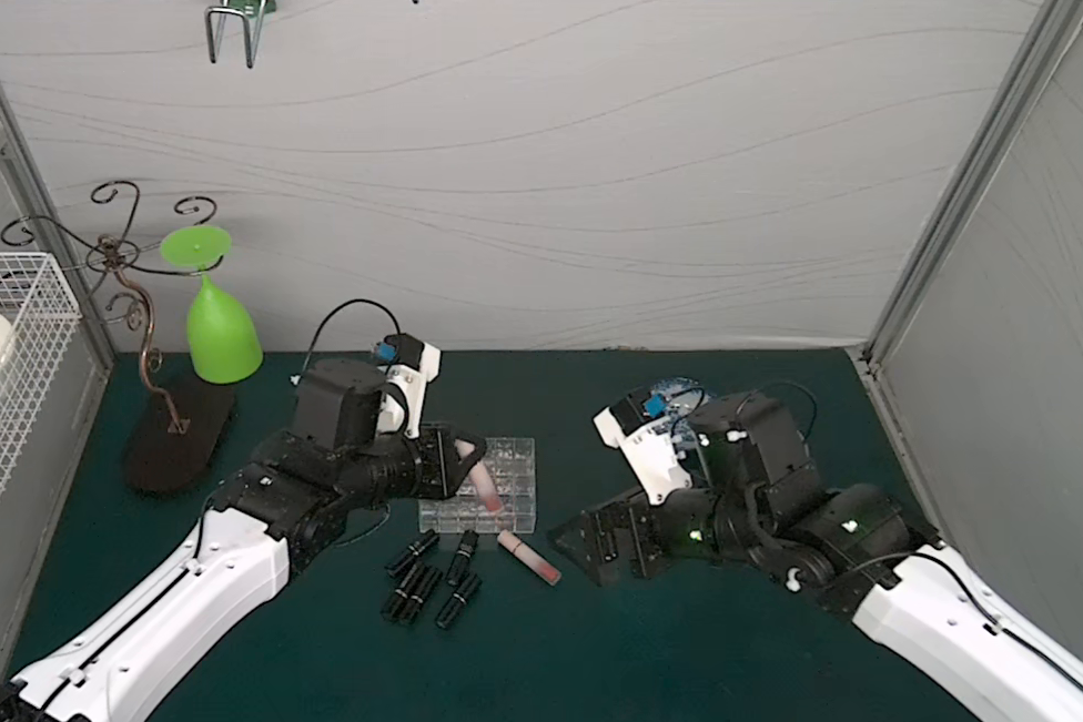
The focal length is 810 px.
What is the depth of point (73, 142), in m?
0.995
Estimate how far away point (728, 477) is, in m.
0.579
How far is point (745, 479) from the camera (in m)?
0.575
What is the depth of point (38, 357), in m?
0.741
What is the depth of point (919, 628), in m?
0.486
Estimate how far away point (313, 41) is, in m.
0.895
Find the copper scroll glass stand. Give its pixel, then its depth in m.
(175, 444), 1.114 m
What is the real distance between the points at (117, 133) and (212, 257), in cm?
26.5
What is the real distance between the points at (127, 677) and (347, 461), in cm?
24.9
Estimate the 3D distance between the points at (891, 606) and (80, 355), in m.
1.131
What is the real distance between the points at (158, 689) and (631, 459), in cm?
39.3
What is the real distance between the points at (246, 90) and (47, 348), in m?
0.390
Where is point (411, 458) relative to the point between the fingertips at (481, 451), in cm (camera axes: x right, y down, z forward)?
-6.3, 0.3, -9.6
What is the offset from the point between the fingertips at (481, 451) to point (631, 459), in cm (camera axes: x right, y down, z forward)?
12.2, 0.2, -12.9
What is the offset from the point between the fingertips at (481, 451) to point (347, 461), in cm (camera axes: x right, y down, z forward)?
-11.1, 0.4, -14.0
